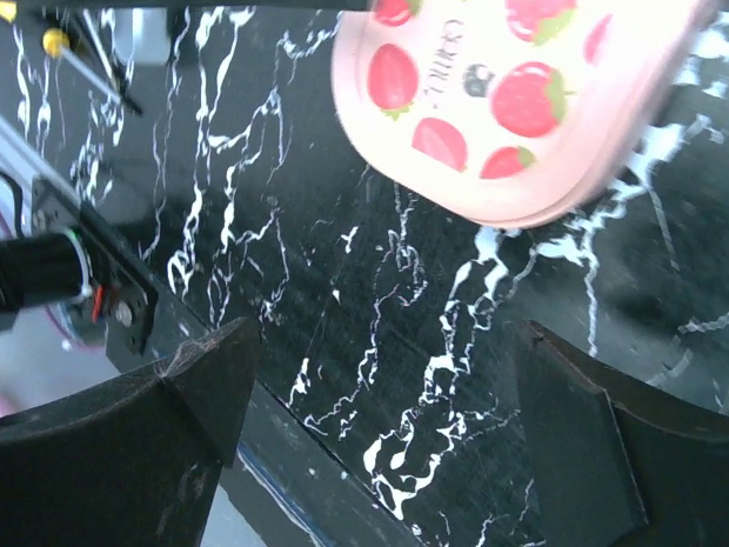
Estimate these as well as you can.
TCP to the strawberry lunch-box lid along tool axis: 6.3 cm.
the strawberry lunch-box lid left/right from fingers: Right: 3.8 cm.
